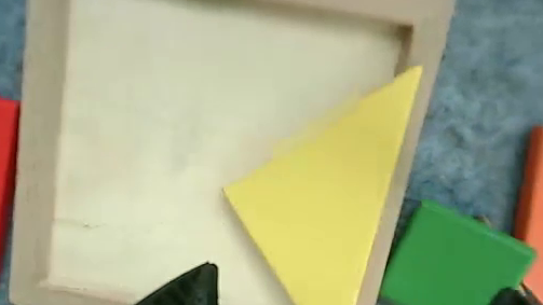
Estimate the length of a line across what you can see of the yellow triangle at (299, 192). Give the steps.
Actual size ≈ 4.4 cm
Edges: (243, 177), (380, 216)
Size in pixels = √((380 - 243)² + (216 - 177)²) = 142 px
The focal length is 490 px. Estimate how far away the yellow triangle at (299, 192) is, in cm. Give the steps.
Depth = focal length × actual size / size in pixels = 490 × 4.4 / 142 = 15.2 cm
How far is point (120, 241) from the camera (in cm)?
16.7
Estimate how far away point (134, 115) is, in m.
0.156
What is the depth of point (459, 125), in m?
0.154
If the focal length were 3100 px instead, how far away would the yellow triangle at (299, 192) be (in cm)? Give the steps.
Depth = focal length × actual size / size in pixels = 3100 × 4.4 / 142 = 96.1 cm
